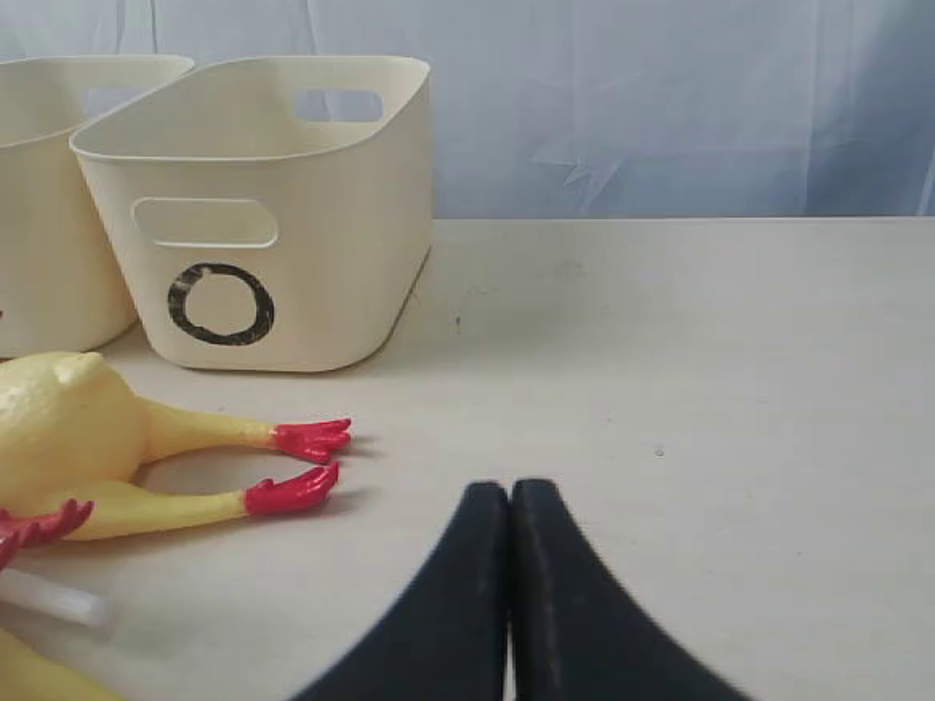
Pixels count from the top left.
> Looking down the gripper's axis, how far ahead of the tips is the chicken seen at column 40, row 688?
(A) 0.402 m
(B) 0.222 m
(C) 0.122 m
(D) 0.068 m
(C)
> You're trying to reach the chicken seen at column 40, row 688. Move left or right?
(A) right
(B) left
(B)
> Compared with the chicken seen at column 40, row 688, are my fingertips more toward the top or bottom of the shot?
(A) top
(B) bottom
(A)
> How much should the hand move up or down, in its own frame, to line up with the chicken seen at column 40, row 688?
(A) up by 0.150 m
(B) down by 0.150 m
(B)
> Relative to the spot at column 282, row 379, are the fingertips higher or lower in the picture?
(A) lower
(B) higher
(A)
